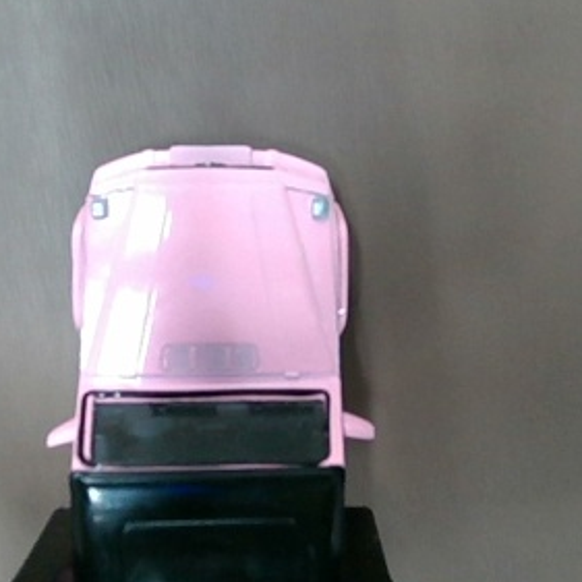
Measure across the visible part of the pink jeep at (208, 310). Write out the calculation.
Physical span: about 5.9 cm
Edge pixels: (207, 148), (210, 467)
Span in pixels = sqrt((210 - 207)^2 + (467 - 148)^2) = 319 px
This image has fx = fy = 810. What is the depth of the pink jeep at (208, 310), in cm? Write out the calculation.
Depth = focal length * physical span / span in pixels = 810 * 5.9 / 319 = 15.0 cm
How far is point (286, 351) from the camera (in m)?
0.14
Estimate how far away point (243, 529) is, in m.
0.13
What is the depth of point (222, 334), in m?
0.14
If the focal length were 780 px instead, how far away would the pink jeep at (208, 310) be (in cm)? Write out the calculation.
Depth = focal length * physical span / span in pixels = 780 * 5.9 / 319 = 14.4 cm
